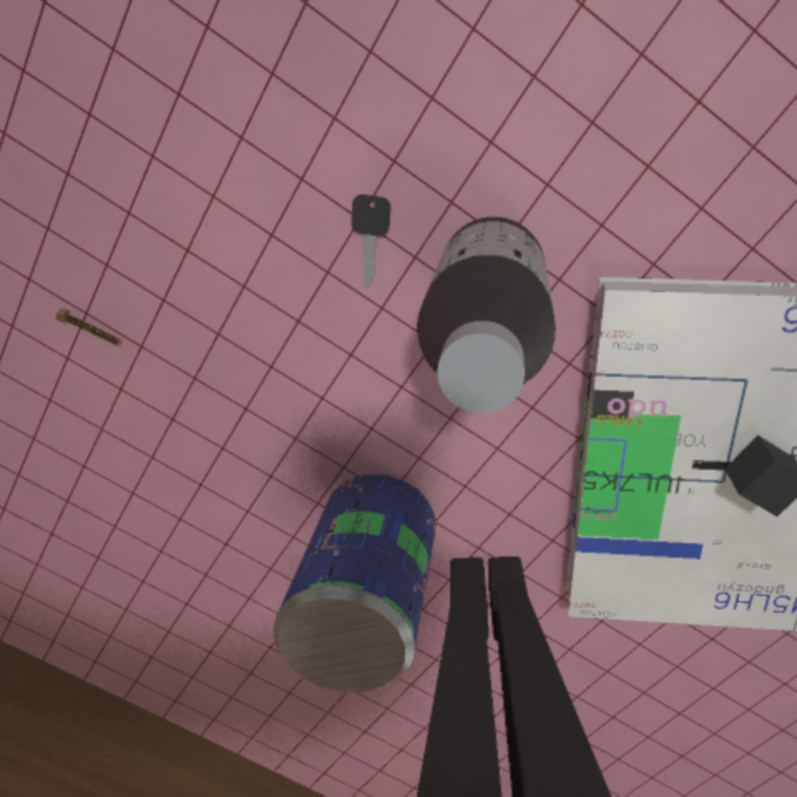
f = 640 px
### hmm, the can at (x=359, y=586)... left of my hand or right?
Going by the photo, left.

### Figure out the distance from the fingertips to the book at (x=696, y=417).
Approximately 25.1 centimetres.

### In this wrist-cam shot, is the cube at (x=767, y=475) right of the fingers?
yes

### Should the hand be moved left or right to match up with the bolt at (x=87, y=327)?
Pretty sure it's left.

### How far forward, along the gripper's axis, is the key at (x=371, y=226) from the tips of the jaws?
23.4 centimetres.

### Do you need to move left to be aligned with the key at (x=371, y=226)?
yes

